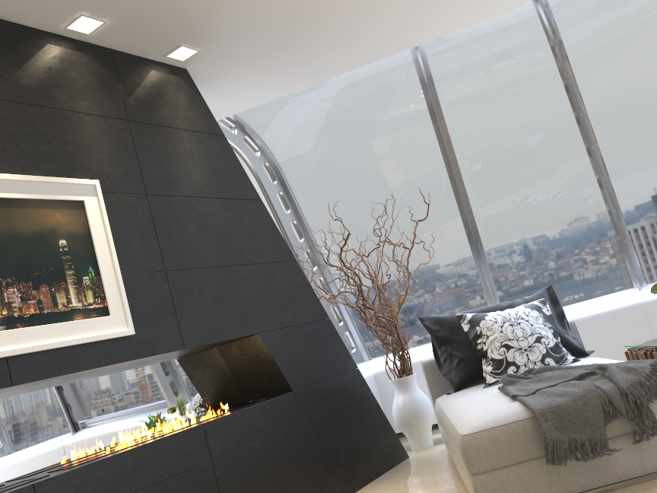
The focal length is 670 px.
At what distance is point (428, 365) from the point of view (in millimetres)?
4920

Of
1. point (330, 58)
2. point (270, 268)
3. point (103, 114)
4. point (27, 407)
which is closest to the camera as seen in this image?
point (27, 407)

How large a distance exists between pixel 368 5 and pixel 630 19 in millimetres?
2473

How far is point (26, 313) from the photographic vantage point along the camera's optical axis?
294 centimetres

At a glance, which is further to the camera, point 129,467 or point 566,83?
point 566,83

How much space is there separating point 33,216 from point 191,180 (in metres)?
1.11

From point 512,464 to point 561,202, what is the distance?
353 centimetres

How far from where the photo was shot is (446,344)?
4690 mm

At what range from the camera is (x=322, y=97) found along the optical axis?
601 centimetres

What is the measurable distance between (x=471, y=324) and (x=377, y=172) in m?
2.20

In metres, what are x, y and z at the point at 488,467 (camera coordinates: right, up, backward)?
(0.73, -1.01, -3.04)

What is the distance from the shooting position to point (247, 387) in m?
4.37

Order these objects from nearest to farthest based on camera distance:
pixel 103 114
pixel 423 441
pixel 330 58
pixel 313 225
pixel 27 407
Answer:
pixel 27 407
pixel 103 114
pixel 330 58
pixel 423 441
pixel 313 225

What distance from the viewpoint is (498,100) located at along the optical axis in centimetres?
595

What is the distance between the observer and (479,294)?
634 cm

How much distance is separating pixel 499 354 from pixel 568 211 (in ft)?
7.59

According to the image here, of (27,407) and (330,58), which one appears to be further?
(330,58)

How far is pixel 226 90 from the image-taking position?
4843mm

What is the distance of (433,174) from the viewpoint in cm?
618

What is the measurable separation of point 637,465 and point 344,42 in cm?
313

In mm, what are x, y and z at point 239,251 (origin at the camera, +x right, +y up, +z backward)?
(-554, -31, -4210)

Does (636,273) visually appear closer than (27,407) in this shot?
No

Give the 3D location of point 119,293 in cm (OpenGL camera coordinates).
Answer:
(-103, -23, -336)
